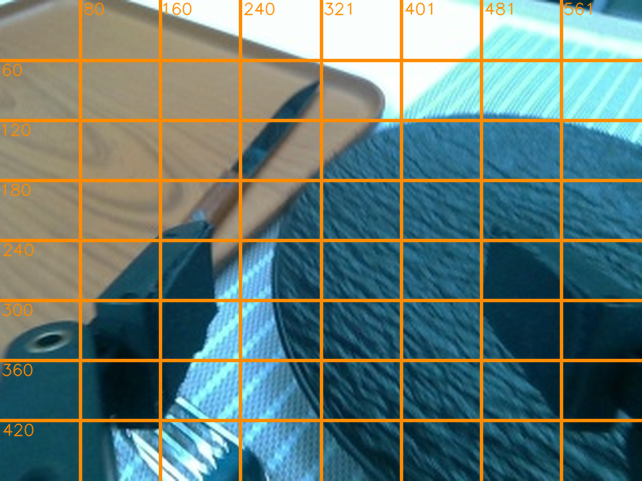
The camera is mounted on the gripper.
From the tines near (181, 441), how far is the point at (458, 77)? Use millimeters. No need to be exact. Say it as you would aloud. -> Two hundred eighty-eight millimetres.
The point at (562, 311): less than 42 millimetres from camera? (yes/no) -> No.
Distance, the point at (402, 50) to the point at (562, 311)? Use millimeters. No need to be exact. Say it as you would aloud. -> Three hundred ten millimetres.
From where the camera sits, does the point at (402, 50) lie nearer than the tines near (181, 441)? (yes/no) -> No.
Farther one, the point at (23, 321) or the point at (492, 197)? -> The point at (492, 197).
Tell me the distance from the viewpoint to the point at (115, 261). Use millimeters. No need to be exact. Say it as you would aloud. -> Two hundred seven millimetres.
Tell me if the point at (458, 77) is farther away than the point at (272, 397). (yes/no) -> Yes.
